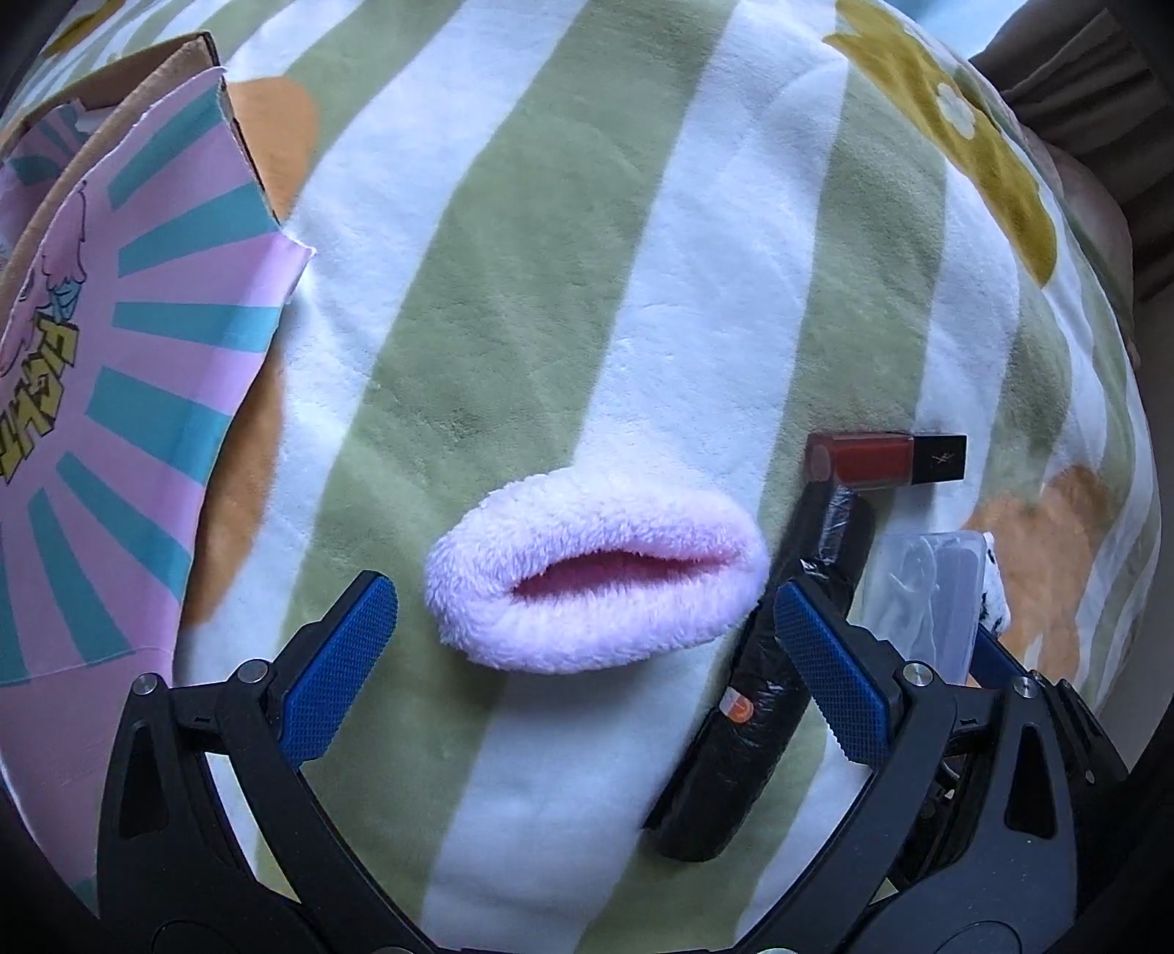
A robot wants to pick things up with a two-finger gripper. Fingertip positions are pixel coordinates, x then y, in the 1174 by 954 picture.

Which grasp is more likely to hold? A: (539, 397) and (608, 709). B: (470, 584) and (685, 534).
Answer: A

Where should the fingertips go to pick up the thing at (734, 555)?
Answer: [[589, 444], [591, 671]]

